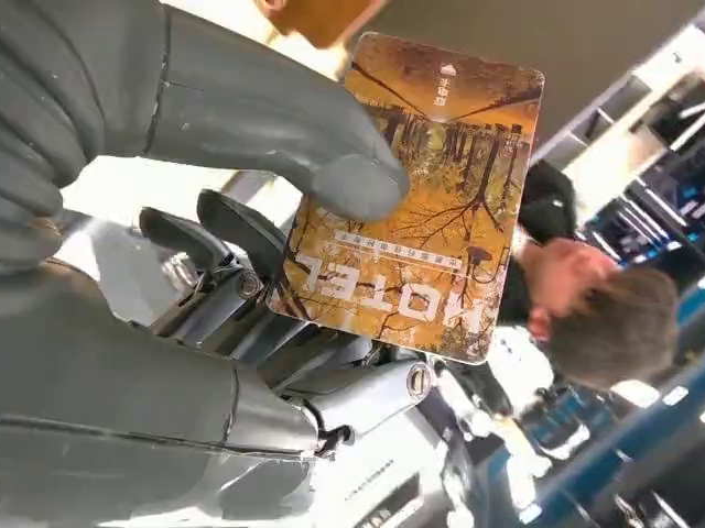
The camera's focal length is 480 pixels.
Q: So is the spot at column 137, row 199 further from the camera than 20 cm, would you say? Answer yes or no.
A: Yes
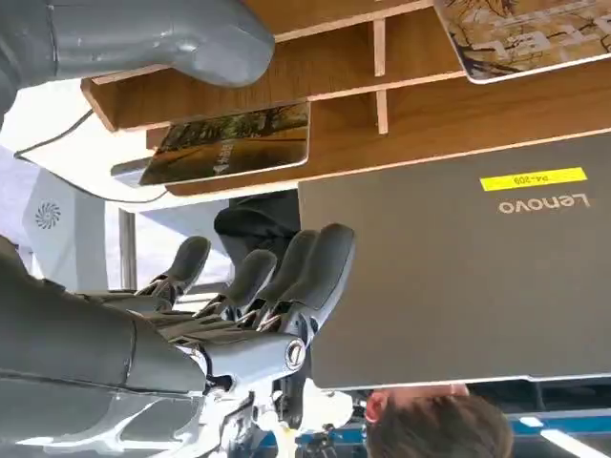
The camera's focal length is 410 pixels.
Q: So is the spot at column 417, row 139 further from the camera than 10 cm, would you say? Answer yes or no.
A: Yes
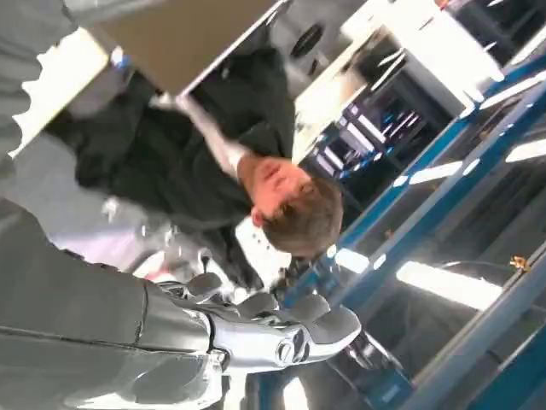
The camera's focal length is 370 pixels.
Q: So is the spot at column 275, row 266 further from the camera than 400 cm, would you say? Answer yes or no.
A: No
